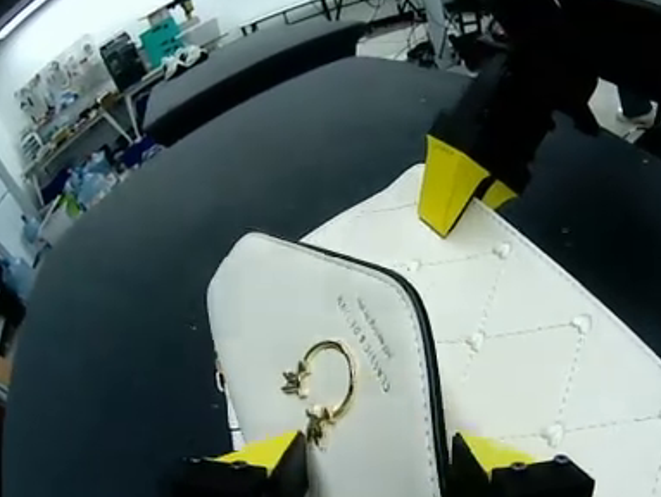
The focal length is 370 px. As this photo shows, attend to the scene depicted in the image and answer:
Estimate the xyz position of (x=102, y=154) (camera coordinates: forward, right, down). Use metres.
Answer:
(3.262, -2.431, -1.089)

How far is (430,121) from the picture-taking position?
339 millimetres

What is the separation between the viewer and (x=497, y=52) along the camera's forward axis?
0.129 meters

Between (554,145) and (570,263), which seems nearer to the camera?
(570,263)

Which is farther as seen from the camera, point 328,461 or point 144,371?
point 144,371

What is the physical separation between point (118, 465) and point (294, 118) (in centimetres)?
42.5

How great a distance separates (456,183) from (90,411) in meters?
0.297

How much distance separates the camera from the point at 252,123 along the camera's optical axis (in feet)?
1.671

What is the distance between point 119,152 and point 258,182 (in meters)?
3.978

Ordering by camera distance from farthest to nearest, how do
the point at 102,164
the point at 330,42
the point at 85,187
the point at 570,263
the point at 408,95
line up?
1. the point at 102,164
2. the point at 85,187
3. the point at 330,42
4. the point at 408,95
5. the point at 570,263

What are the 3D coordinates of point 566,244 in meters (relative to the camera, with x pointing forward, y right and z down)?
(0.185, 0.139, -0.007)

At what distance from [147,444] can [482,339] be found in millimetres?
204

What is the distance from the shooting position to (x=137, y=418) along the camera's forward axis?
202 millimetres

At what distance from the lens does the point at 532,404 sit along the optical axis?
101mm

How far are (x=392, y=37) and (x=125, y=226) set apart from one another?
13.806 feet

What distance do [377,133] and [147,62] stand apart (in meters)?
4.265

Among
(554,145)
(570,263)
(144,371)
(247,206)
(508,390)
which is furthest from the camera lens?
(247,206)

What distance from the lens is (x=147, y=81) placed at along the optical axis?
3363 mm

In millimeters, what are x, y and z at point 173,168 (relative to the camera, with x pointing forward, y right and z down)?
(504, -235, -126)

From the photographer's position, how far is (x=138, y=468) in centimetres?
17.4

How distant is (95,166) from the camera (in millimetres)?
3115

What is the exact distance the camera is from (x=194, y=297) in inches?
10.43

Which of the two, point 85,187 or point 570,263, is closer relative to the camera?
point 570,263
